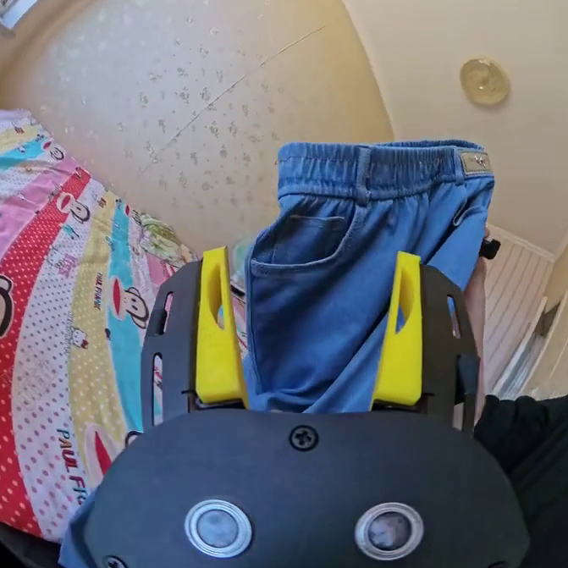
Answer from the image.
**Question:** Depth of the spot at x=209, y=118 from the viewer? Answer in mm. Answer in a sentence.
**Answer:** The spot at x=209, y=118 sits 1309 mm from the camera.

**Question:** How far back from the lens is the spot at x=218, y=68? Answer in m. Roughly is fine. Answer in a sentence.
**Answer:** The depth of the spot at x=218, y=68 is 1.12 m.

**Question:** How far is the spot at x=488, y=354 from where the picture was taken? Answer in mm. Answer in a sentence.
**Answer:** The spot at x=488, y=354 appears at a camera distance of 1683 mm.

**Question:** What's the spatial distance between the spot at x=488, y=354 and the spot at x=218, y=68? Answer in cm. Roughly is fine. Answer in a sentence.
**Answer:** Going straight from the spot at x=488, y=354 to the spot at x=218, y=68 covers 323 cm.

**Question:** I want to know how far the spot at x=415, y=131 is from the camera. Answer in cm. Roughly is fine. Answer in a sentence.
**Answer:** The spot at x=415, y=131 lies at roughly 185 cm from the camera.

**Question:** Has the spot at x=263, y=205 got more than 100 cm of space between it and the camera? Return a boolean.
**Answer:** True

